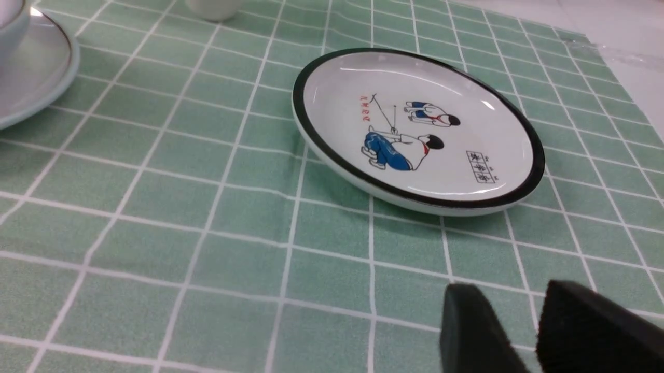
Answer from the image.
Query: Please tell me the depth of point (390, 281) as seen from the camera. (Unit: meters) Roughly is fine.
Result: 0.27 m or so.
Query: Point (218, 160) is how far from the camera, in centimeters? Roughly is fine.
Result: Looks like 31 cm.
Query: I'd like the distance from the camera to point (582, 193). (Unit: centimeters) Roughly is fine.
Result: Around 37 cm.
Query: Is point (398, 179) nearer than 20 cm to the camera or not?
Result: no
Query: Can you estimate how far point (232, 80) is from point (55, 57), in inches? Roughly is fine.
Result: Straight line: 5 in.
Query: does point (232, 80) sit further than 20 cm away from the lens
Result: yes
